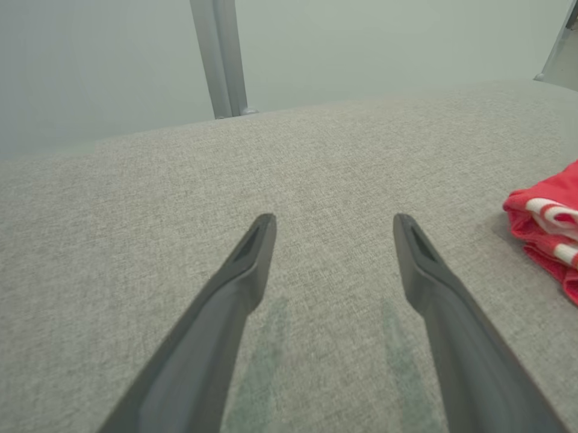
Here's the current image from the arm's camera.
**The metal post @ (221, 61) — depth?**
approx. 51cm

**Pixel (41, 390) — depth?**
approx. 11cm

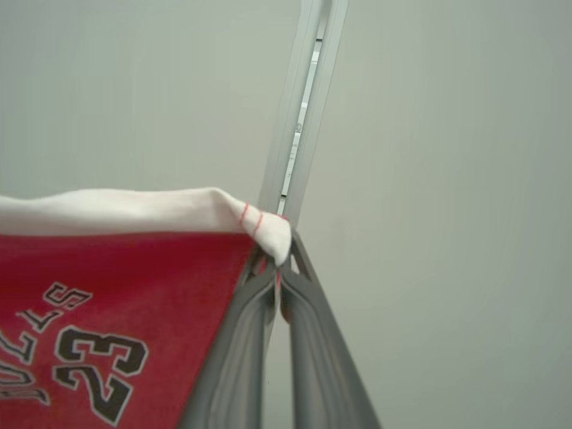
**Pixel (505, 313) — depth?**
approx. 42cm

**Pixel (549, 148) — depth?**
approx. 41cm

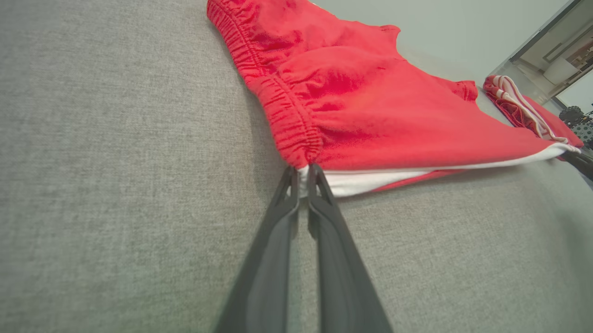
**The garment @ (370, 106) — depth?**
approx. 17cm

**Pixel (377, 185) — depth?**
approx. 14cm

